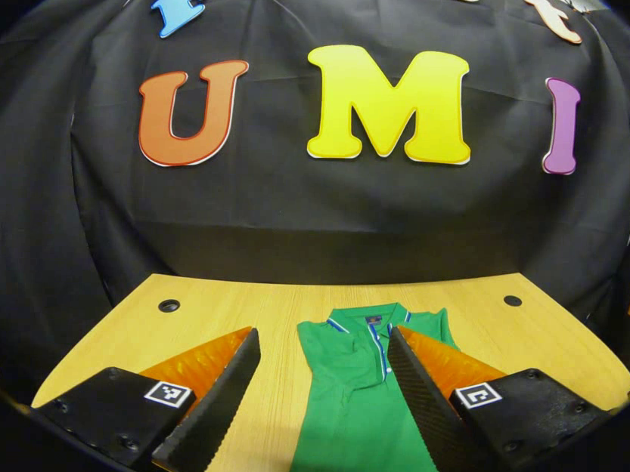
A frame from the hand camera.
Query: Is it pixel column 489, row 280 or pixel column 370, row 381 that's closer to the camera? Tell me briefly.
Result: pixel column 370, row 381
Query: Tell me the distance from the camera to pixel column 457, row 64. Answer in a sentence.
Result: That's 31.7 centimetres.
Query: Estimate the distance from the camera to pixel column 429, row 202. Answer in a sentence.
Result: The camera is 44.4 centimetres from pixel column 429, row 202.
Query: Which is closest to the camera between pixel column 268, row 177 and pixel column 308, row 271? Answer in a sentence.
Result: It's pixel column 268, row 177.
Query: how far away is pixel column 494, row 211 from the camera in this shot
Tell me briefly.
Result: About 44.4 centimetres from the camera.
